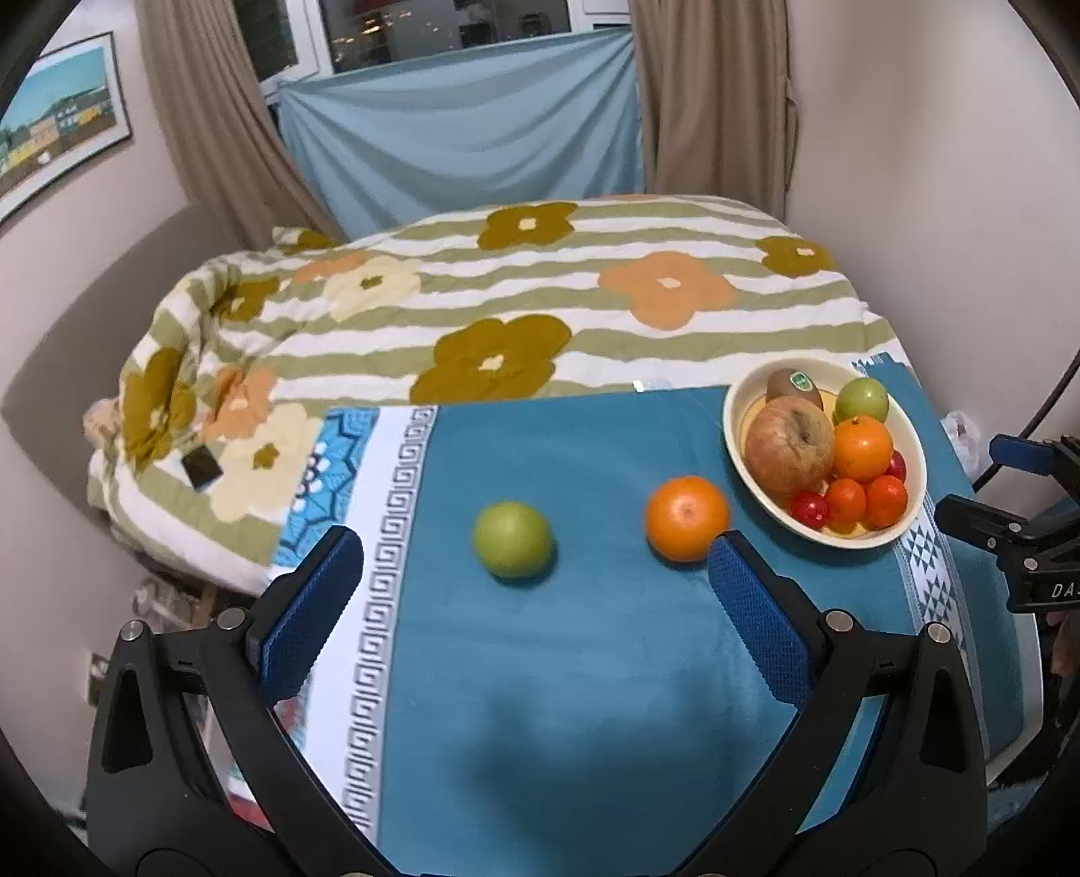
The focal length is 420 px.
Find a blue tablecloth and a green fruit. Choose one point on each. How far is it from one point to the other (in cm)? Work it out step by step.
Blue tablecloth: at (581, 675), depth ≈ 22.3 cm
Green fruit: at (514, 540), depth ≈ 24.7 cm
Gap in the image plane ≈ 9.6 cm
Depth gap = 24.7 - 22.3 = 2.4 cm
Total distance = sqrt(gap in the image plane^2 + depth gap^2) = sqrt(9.6^2 + 2.4^2) = 9.9 cm
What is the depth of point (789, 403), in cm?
25.7
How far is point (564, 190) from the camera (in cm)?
139.7
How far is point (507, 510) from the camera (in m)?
0.258
